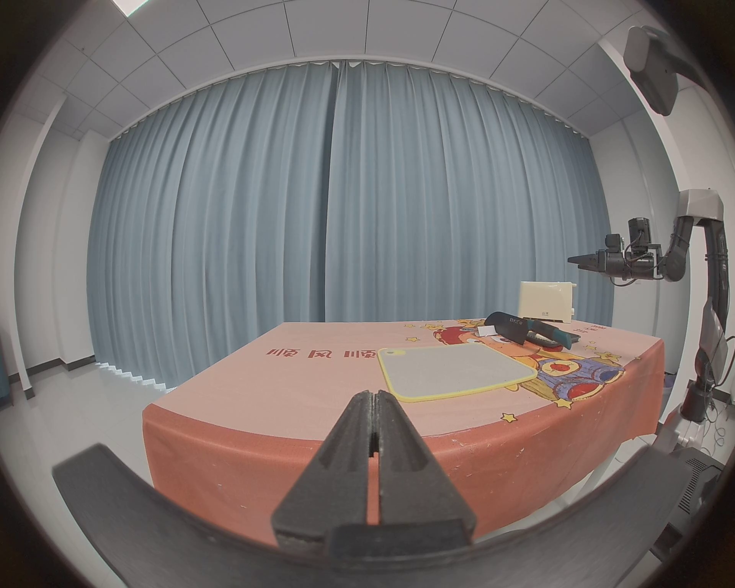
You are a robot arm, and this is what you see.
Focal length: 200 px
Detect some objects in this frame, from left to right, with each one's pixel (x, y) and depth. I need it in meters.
gray cutting board: [416, 374]; 0.301 m
black cleaver: [516, 329]; 0.419 m

